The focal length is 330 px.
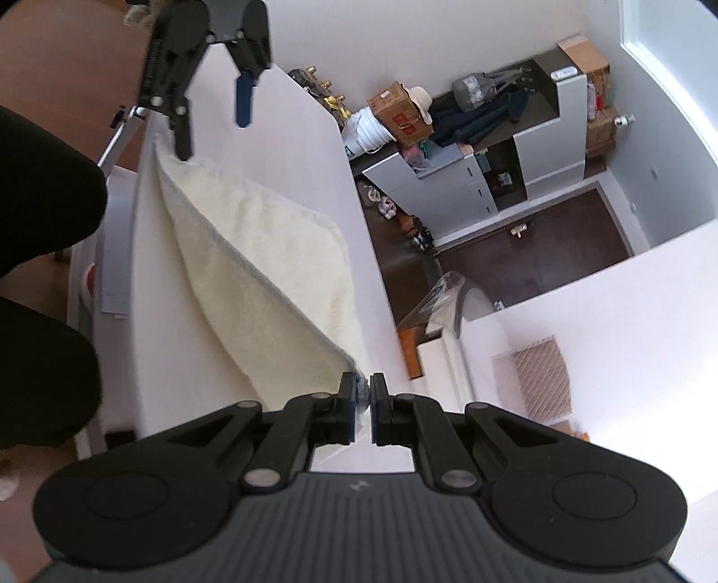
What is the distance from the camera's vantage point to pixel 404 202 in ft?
9.503

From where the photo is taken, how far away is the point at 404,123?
2.013 m

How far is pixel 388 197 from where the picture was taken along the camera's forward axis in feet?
9.045

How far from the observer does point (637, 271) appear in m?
1.497

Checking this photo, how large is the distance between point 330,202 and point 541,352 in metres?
1.537

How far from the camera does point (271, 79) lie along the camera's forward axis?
1.540 ft

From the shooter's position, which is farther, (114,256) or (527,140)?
(527,140)

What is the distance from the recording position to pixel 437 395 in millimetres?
513

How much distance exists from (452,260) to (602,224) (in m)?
1.910

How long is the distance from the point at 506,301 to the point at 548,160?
158.2 cm

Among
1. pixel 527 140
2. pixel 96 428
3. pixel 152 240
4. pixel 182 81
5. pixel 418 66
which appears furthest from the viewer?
pixel 527 140

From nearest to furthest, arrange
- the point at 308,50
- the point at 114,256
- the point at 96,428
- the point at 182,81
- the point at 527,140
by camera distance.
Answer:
the point at 182,81, the point at 96,428, the point at 114,256, the point at 308,50, the point at 527,140

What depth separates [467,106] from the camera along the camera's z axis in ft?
6.876

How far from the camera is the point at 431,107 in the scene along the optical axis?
220.5 cm

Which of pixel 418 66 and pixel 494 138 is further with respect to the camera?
pixel 494 138

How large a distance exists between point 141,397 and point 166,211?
0.145 metres

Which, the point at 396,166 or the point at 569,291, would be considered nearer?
the point at 569,291

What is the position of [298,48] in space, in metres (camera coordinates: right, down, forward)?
(-0.359, -1.506, 1.506)

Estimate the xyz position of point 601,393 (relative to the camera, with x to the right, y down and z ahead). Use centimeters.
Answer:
(139.8, 50.6, 150.1)

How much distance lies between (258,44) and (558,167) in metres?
3.462

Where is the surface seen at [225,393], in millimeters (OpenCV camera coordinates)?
(-100, 66, 229)

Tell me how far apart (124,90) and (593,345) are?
8.507 feet

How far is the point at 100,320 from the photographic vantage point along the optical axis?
0.398m
